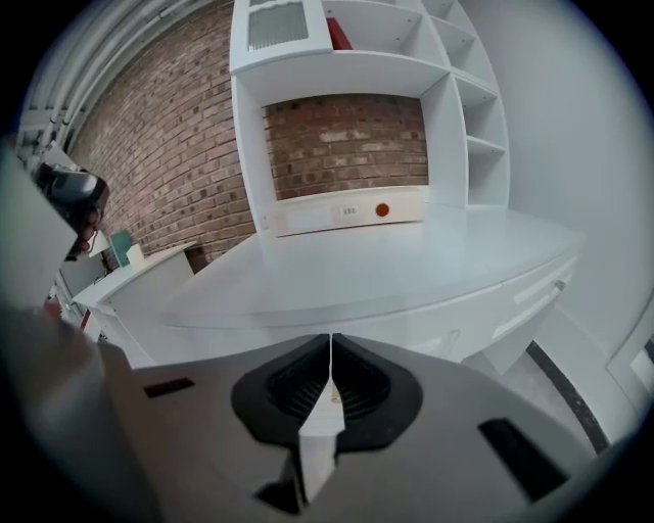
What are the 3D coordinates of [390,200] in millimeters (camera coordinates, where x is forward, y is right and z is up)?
(276, 116, 119)

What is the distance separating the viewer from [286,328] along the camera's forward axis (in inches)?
4.49

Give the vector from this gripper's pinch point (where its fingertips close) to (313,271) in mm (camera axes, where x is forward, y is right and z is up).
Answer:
(55, -11, 44)

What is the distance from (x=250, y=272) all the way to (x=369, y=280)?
0.14 meters

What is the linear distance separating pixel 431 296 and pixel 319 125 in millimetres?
789

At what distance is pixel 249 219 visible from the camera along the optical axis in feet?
2.36

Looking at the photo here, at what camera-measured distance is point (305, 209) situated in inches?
11.60

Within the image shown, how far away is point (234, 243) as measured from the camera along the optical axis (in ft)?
2.50

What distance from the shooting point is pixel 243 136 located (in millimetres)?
341

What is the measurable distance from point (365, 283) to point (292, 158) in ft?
2.35

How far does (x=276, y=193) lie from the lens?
677mm

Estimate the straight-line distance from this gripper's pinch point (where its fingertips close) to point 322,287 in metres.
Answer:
0.04

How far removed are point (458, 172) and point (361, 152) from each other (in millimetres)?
416

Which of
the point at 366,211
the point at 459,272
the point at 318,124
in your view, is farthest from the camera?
the point at 318,124

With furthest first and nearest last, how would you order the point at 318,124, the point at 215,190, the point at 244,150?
1. the point at 215,190
2. the point at 318,124
3. the point at 244,150

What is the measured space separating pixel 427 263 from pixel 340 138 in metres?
0.71

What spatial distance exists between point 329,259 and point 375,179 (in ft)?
2.17

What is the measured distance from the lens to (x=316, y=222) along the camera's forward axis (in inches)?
11.98

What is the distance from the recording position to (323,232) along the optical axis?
309 mm

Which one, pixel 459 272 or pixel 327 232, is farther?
pixel 327 232

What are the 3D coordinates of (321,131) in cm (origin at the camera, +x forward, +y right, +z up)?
(56.8, -4.0, 58.4)

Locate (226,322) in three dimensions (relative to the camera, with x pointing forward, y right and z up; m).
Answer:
(0.122, -0.096, -0.055)

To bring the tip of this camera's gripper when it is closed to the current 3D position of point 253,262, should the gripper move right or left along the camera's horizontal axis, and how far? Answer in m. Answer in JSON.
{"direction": "left", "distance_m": 0.104}

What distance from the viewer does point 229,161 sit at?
59.3 centimetres

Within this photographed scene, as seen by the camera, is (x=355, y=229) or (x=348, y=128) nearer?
(x=355, y=229)

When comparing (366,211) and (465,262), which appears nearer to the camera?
(465,262)
